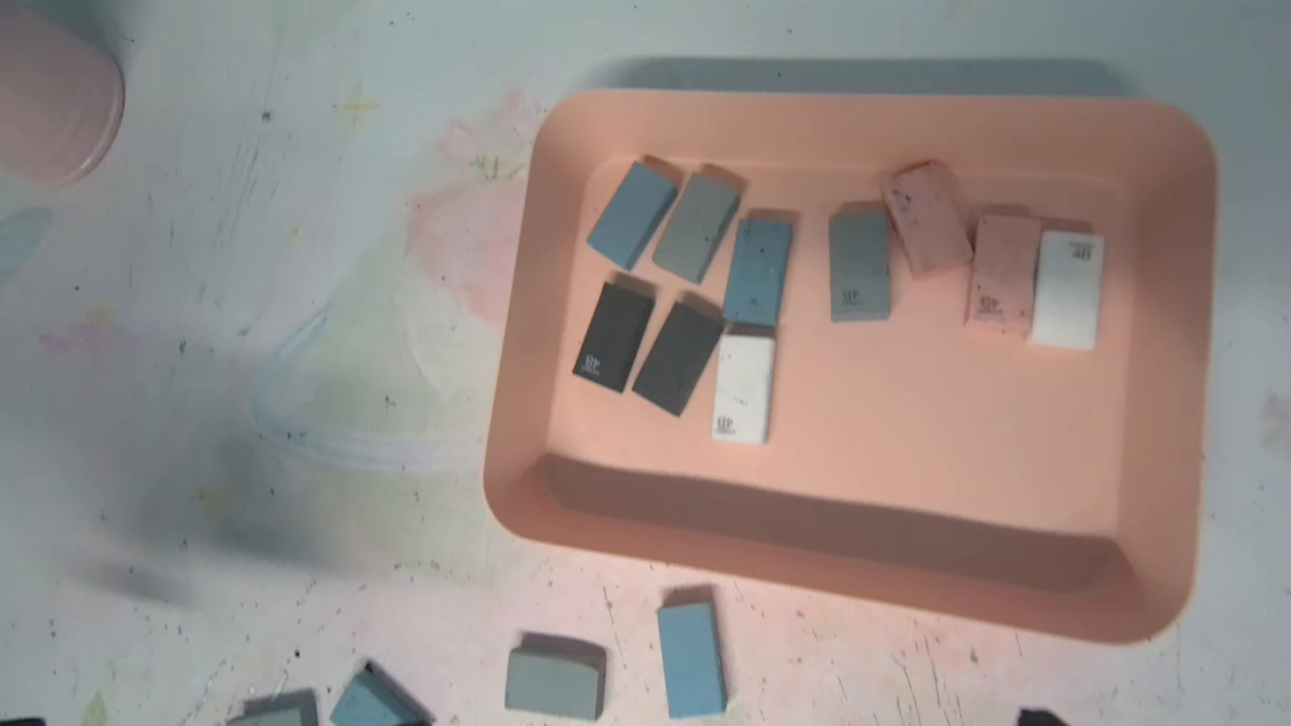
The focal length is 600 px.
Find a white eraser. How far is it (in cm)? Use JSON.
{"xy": [744, 388], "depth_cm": 27.3}
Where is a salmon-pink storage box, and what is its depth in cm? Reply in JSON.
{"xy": [1175, 366], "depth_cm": 22.9}
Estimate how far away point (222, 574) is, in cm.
32.6
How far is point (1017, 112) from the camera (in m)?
0.244
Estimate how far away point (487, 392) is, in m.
0.310
